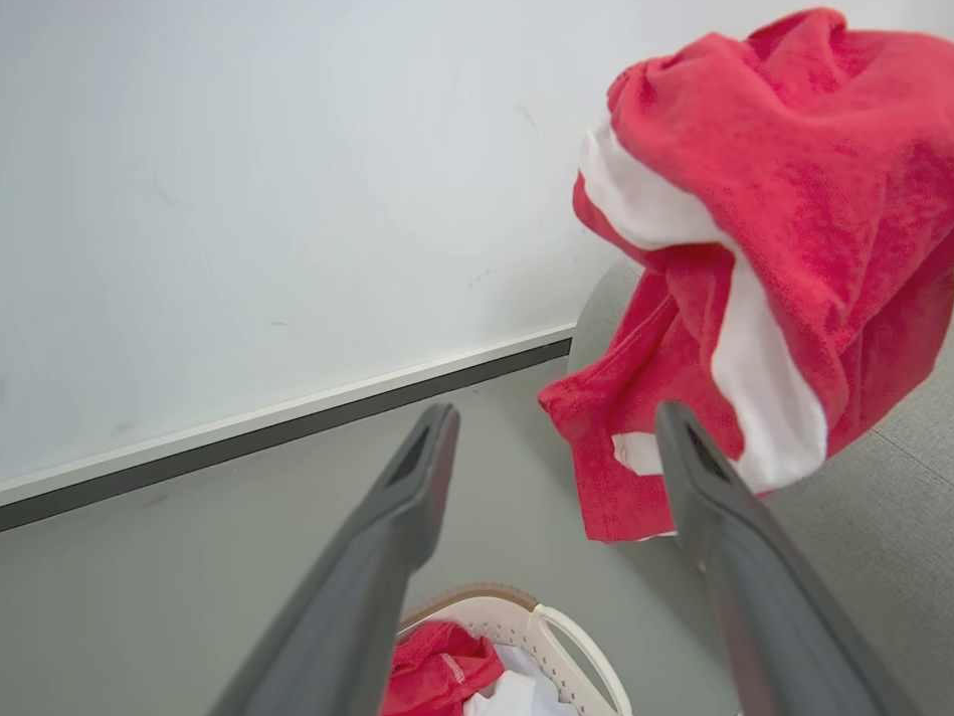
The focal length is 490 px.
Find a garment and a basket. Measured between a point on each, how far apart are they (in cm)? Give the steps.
Garment: pixel (801, 241), depth ≈ 12.4 cm
Basket: pixel (502, 615), depth ≈ 44.7 cm
Difference in the image plane ≈ 27.4 cm
Depth difference = 44.7 - 12.4 = 32.3 cm
Distance = √(difference in the image plane² + depth difference²) = √(27.4² + 32.3²) = 42.4 cm
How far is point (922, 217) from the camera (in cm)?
13.2
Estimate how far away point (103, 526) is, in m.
0.590
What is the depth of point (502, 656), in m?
0.463
